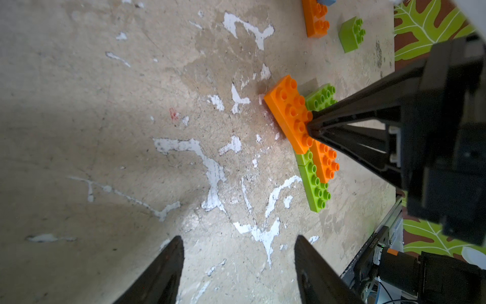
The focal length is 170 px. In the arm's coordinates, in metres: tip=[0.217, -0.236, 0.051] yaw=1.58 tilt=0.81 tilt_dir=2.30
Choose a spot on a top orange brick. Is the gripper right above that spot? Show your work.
Top orange brick: pixel (289, 113)
Going straight down, the gripper lands at: (206, 222)
Error right in the image ≈ 0.065 m
Error up in the image ≈ 0.081 m
Image right, in the arm's axes = (cos(yaw), sin(yaw)) = (cos(1.58), sin(1.58)) = (-0.009, 1.000)
Image up, in the arm's axes = (-sin(yaw), cos(yaw)) = (-1.000, -0.009)
Move = error right * image right + error up * image up = 0.065 * (-0.009, 1.000) + 0.081 * (-1.000, -0.009) = (-0.082, 0.064) m
Target = tip + move = (0.217, -0.236) + (-0.082, 0.064) = (0.135, -0.172) m
Distance to move = sqrt((-0.082)^2 + 0.064^2) = 0.104 m
Lined up (within 0.02 m)? 0.104 >= 0.02, so no
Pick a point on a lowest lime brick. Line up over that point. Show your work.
Lowest lime brick: pixel (315, 189)
Going straight down, the gripper lands at: (206, 222)
Error right in the image ≈ 0.131 m
Error up in the image ≈ 0.010 m
Image right, in the arm's axes = (cos(yaw), sin(yaw)) = (cos(1.58), sin(1.58)) = (-0.009, 1.000)
Image up, in the arm's axes = (-sin(yaw), cos(yaw)) = (-1.000, -0.009)
Move = error right * image right + error up * image up = 0.131 * (-0.009, 1.000) + 0.010 * (-1.000, -0.009) = (-0.011, 0.131) m
Target = tip + move = (0.217, -0.236) + (-0.011, 0.131) = (0.206, -0.105) m
Distance to move = sqrt((-0.011)^2 + 0.131^2) = 0.131 m
Lined up before moving (within 0.02 m)? 0.131 >= 0.02, so no
